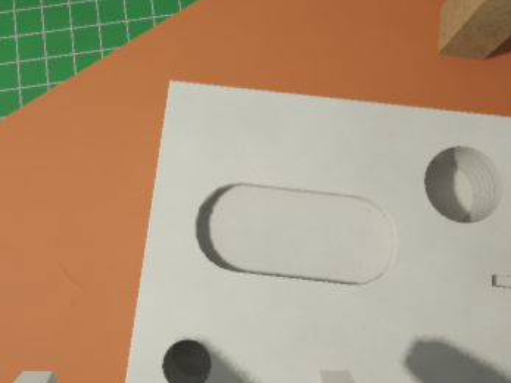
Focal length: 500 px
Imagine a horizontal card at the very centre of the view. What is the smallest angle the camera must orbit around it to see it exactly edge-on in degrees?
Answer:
81°
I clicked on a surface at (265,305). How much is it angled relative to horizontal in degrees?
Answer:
0°
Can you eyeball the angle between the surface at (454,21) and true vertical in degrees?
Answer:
0°
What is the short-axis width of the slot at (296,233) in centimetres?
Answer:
3 centimetres
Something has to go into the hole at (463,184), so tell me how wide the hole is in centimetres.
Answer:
3 centimetres
